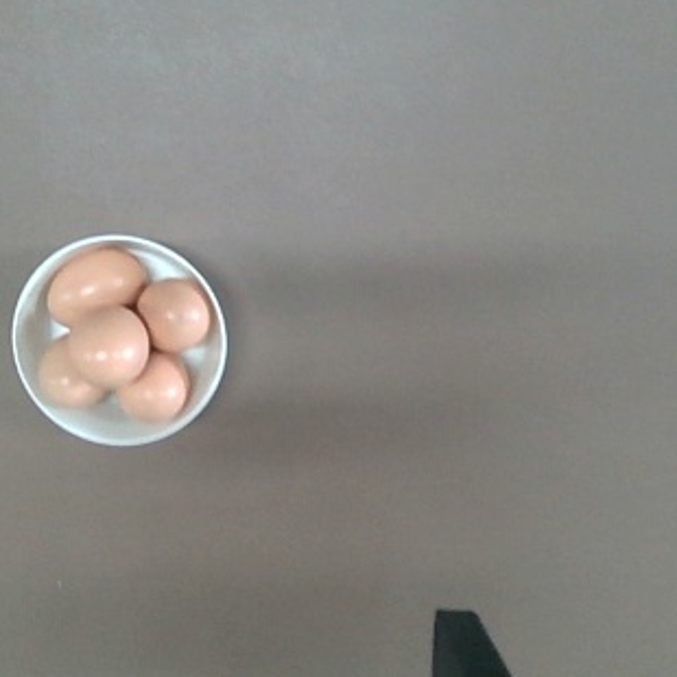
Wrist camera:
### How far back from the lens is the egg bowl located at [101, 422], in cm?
49 cm.

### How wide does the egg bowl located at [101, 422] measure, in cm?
12 cm.

